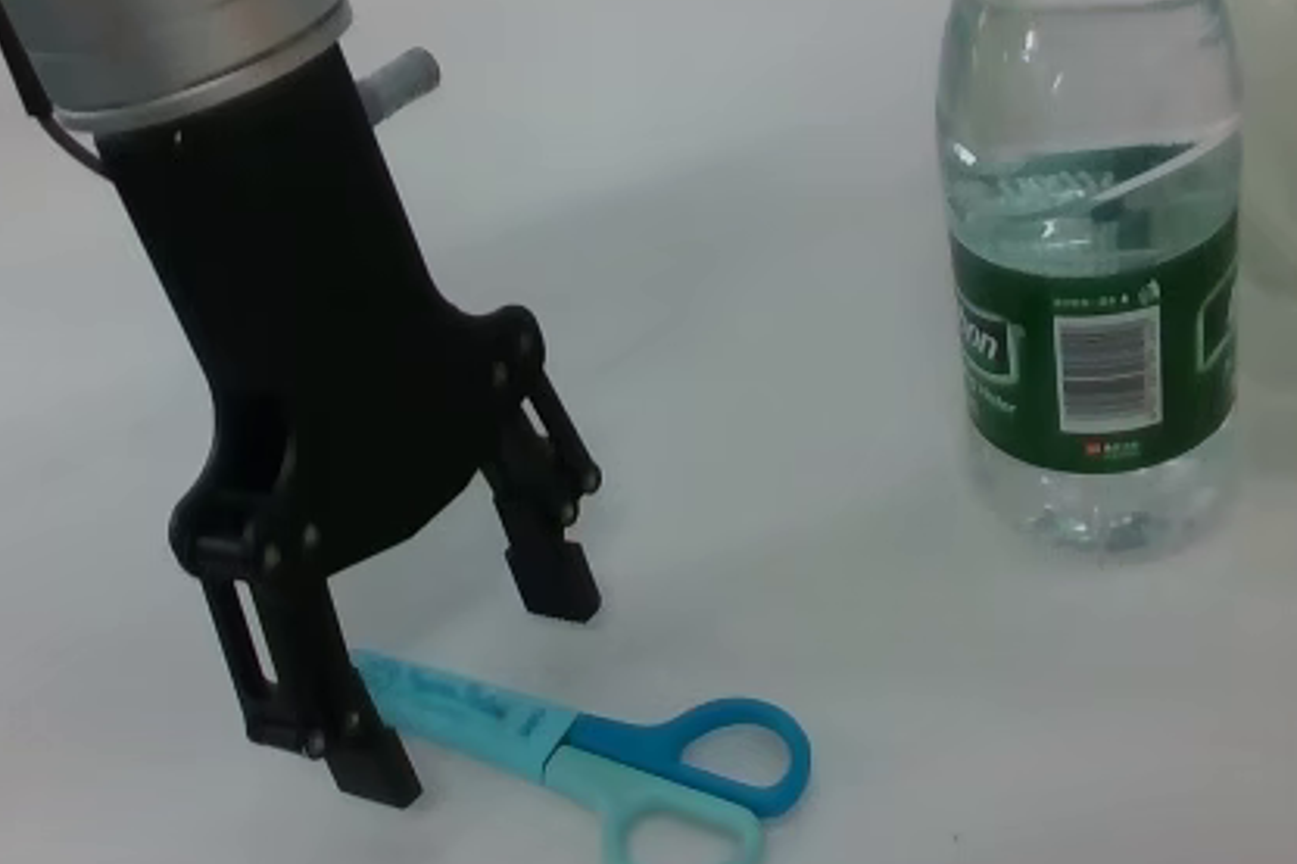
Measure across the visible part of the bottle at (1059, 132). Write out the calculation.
True size ≈ 5.8 cm
Opposite edges: (936, 132), (1239, 132)
Size in pixels = 1239 − 936 = 303 px
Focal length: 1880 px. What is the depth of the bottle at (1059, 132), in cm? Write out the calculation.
Distance = focal length × true size / size in pixels = 1880 × 5.8 / 303 = 36.0 cm
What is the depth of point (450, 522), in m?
0.495
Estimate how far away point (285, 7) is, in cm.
32.8
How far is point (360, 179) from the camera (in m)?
0.348
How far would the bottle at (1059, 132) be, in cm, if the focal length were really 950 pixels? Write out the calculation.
Distance = focal length × true size / size in pixels = 950 × 5.8 / 303 = 18.2 cm
